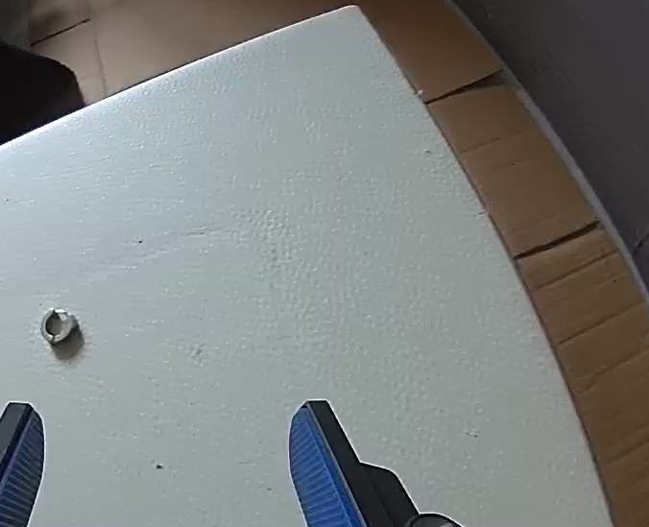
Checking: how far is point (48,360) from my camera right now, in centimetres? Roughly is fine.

18 cm.

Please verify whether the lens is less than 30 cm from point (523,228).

No.

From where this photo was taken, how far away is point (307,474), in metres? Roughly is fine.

0.11 m.

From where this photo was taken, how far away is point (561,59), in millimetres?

639 mm.

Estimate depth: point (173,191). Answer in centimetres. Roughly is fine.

21 cm.

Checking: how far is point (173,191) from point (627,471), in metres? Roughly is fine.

0.56 m.

